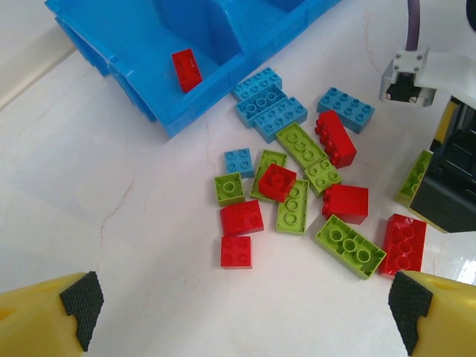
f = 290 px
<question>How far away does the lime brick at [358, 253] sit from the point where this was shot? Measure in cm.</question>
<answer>29.6 centimetres</answer>
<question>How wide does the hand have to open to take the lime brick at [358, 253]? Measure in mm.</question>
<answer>35 millimetres</answer>
